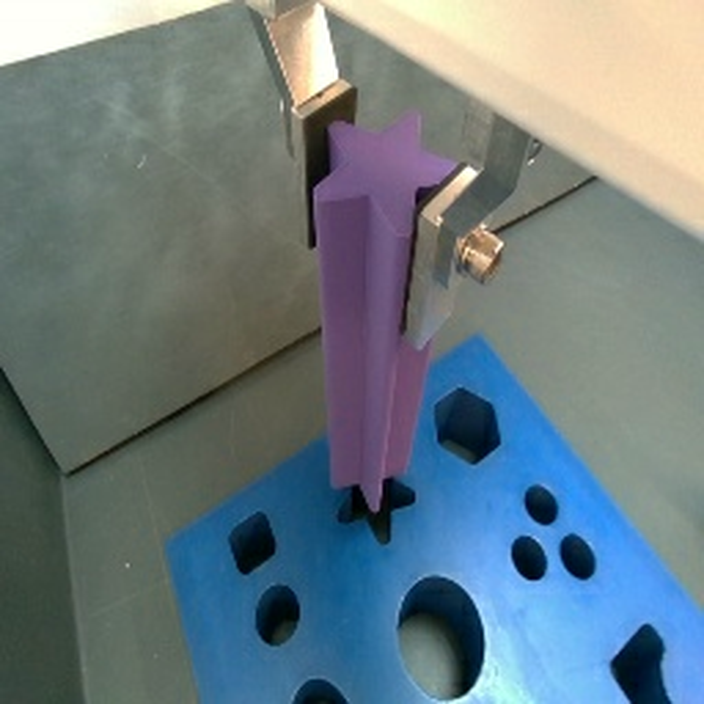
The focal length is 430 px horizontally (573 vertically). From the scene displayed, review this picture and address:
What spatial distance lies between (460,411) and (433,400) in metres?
0.030

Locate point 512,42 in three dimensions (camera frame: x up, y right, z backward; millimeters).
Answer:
(37, 27, -67)

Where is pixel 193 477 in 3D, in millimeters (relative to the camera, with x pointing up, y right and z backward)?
(-67, -110, -315)

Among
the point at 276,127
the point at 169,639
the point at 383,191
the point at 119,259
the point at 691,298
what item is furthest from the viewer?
the point at 691,298

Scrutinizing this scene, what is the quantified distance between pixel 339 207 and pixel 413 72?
1.055 ft

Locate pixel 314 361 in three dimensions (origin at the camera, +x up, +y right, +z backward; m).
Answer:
(-0.004, -0.024, -0.366)

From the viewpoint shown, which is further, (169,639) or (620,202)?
(620,202)

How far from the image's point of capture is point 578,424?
32.9 centimetres

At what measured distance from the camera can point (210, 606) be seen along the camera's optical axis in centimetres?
22.2

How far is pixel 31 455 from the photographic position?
29.7 cm

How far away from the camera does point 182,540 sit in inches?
9.46

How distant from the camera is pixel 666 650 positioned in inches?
8.19

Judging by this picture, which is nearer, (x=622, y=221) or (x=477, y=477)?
(x=477, y=477)

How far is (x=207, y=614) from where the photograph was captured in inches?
8.67

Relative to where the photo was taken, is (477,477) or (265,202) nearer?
(477,477)

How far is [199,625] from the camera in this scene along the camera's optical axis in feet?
0.713

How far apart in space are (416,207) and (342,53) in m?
0.297

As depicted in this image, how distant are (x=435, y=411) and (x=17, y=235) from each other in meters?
0.296

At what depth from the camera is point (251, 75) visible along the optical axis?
1.114 ft

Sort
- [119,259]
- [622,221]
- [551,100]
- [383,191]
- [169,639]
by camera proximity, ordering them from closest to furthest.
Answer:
[551,100], [383,191], [169,639], [119,259], [622,221]

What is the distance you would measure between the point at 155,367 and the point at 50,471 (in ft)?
0.296

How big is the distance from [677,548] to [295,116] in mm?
316

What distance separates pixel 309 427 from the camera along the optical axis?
0.333 meters
